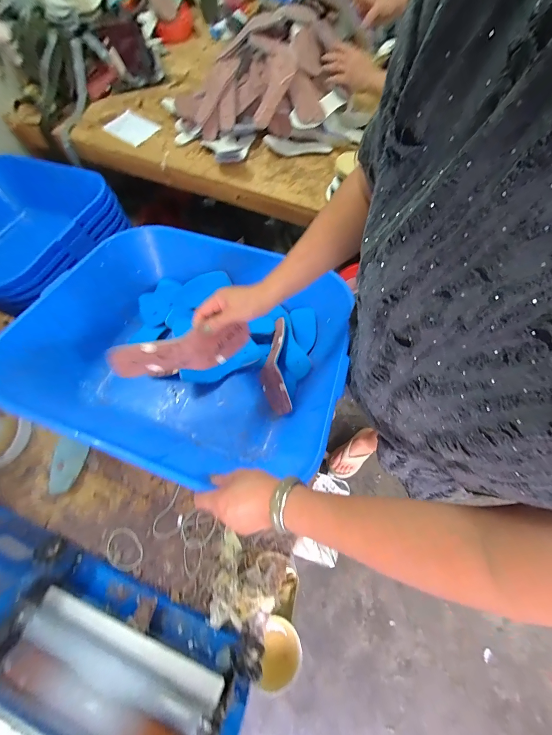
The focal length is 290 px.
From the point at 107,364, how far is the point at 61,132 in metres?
0.988

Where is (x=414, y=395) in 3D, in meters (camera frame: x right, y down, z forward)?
(0.124, 0.025, 0.258)

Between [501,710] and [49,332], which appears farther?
[501,710]

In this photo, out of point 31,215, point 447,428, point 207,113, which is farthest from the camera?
point 31,215

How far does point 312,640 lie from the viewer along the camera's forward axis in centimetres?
104.2

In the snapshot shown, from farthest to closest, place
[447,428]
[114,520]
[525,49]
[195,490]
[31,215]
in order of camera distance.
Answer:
[31,215]
[114,520]
[195,490]
[447,428]
[525,49]

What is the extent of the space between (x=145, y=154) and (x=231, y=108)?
32.4 centimetres

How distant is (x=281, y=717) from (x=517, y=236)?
1.476 meters

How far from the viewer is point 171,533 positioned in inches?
22.14

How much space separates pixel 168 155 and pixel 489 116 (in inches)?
44.09

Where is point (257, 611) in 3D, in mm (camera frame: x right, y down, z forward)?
(-32, 423, 498)

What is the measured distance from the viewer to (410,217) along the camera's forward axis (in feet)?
0.637

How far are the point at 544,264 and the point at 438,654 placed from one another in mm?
1453

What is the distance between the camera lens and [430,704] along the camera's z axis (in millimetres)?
981

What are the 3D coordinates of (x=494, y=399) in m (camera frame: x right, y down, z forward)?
(0.145, 0.021, 0.192)

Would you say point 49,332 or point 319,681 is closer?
point 49,332

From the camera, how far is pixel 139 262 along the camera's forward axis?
2.348 feet

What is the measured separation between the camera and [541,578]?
0.216 m

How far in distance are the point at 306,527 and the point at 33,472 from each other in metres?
0.608

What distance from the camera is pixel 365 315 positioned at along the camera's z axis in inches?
10.42

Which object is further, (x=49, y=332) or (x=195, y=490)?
(x=49, y=332)

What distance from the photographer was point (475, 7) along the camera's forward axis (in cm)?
13.6

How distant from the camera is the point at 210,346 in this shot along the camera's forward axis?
0.485m
